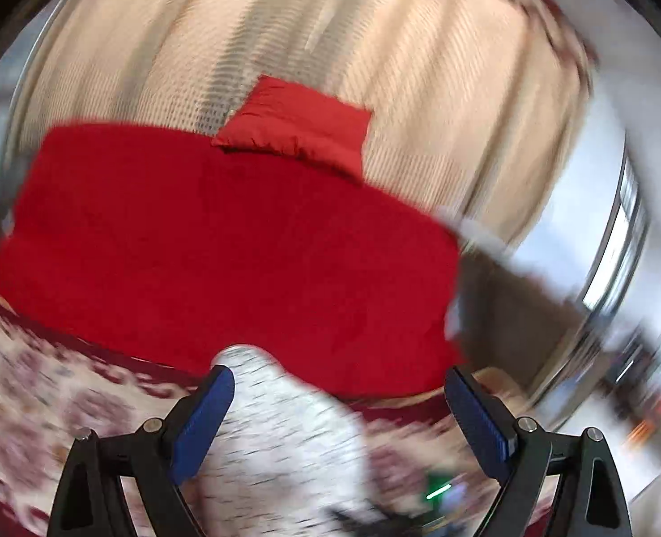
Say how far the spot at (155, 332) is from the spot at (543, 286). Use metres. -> 1.165 meters
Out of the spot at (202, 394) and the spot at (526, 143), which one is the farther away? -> The spot at (526, 143)
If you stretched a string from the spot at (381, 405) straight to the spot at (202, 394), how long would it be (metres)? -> 0.612 meters
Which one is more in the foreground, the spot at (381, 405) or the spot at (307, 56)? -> The spot at (381, 405)
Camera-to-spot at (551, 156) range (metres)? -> 1.078 meters
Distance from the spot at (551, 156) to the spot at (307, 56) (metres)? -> 1.354 meters
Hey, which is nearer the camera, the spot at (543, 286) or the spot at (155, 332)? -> The spot at (155, 332)
